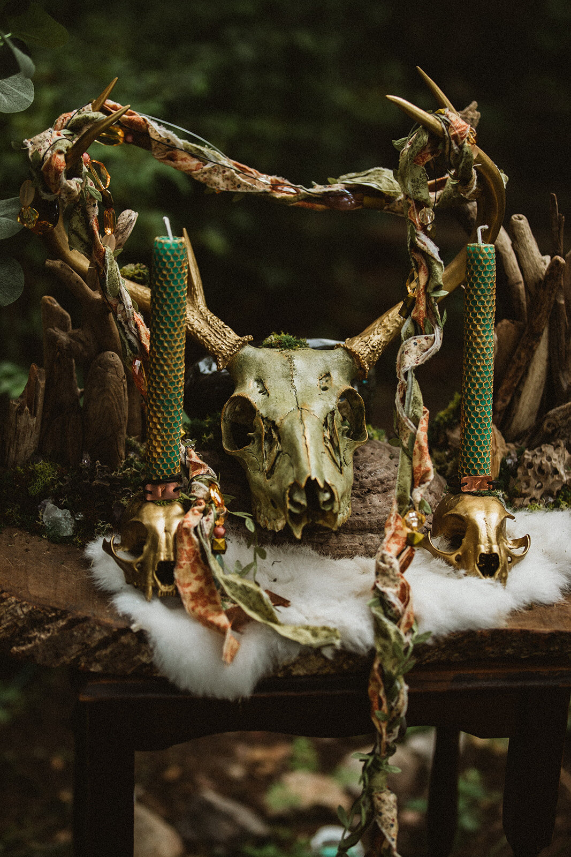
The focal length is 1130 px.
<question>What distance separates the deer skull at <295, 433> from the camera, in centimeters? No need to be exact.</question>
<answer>About 78 cm.</answer>
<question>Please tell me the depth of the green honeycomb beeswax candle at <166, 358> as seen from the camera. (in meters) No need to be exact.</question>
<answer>Maybe 0.81 m.</answer>
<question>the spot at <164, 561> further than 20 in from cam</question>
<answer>yes</answer>
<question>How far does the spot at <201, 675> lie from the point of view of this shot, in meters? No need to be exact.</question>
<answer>Roughly 0.76 m from the viewpoint.</answer>
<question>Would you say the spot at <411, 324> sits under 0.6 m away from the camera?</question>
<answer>no</answer>
